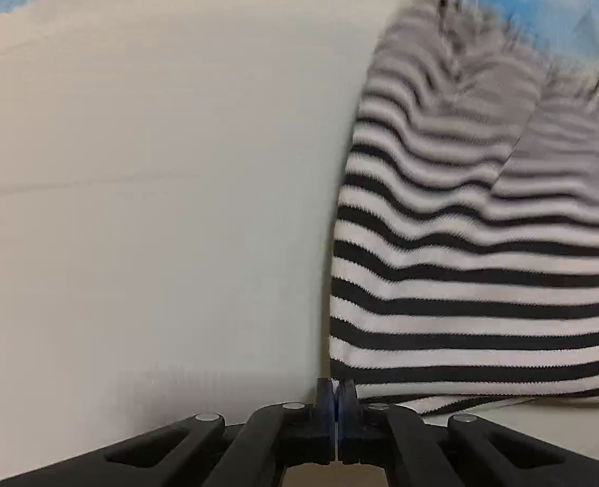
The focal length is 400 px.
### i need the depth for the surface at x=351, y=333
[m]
0.182 m.

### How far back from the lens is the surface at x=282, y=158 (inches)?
8.7 in.

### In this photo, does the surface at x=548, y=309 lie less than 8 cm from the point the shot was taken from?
No.

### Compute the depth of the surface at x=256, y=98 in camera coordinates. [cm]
23.5 cm.

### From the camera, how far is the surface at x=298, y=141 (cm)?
22.7 cm.

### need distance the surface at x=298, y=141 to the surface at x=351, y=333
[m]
0.115 m.

